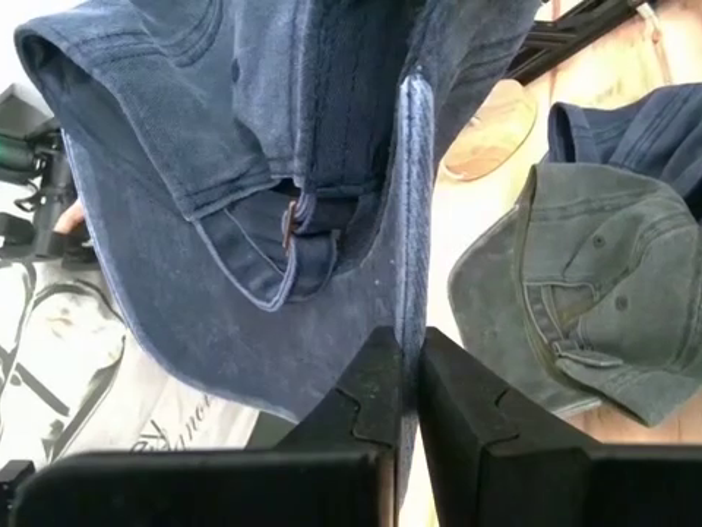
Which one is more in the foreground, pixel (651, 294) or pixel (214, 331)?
Pixel (214, 331) is closer.
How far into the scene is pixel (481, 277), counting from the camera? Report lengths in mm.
It's 438 mm away.
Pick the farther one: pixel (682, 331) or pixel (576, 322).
It would be pixel (576, 322).
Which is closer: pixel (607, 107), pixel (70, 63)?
The closer one is pixel (70, 63).
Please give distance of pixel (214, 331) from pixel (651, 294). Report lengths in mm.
approx 273 mm
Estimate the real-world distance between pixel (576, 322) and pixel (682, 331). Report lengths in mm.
The distance is about 82 mm.
